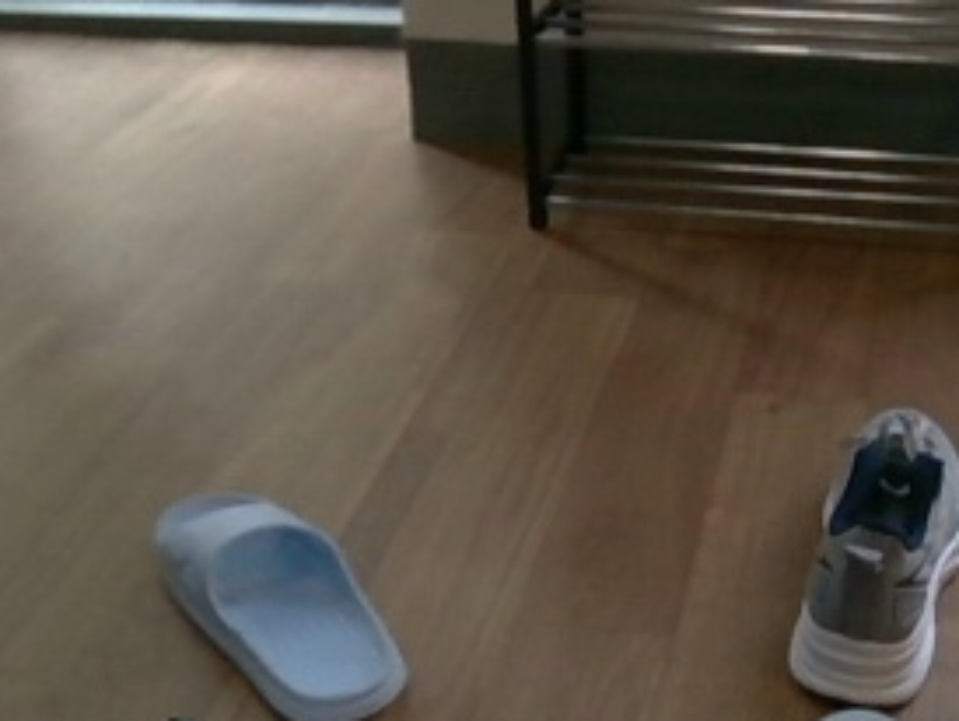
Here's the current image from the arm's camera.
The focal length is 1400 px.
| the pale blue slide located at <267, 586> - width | 92 mm |
